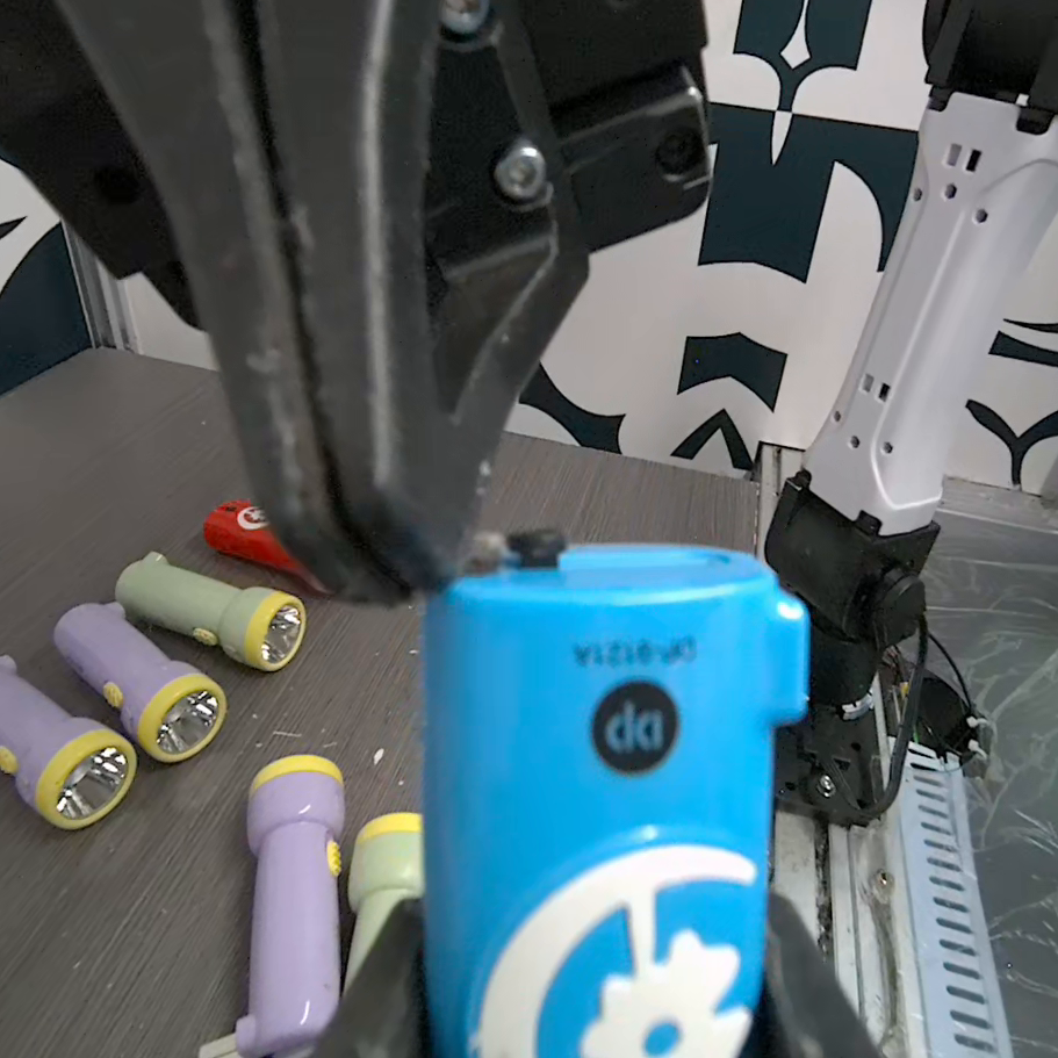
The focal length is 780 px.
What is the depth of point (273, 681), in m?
0.49
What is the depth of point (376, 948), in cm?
8.3
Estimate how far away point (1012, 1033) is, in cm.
36.6
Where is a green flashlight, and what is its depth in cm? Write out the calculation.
Pixel: (244, 620)
Edge pixels: (118, 583), (302, 640)
Apparent span = sqrt((302 - 118)**2 + (640 - 583)**2) = 193 px
Physical span ~ 12.7 cm
Distance = focal length * physical span / apparent span = 780 * 12.7 / 193 = 51.3 cm
